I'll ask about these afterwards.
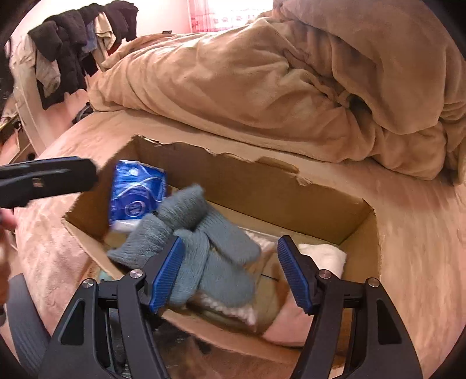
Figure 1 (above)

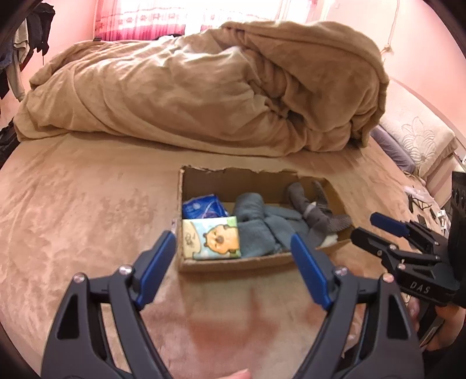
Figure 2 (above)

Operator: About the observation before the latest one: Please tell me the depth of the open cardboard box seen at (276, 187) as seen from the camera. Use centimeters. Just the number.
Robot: 14.7
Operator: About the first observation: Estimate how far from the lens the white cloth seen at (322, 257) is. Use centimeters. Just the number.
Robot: 11.9
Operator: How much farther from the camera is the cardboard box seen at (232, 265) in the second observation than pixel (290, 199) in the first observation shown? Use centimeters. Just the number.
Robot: 2.7
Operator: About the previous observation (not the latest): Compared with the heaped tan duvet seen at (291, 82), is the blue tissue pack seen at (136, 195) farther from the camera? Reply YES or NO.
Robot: NO
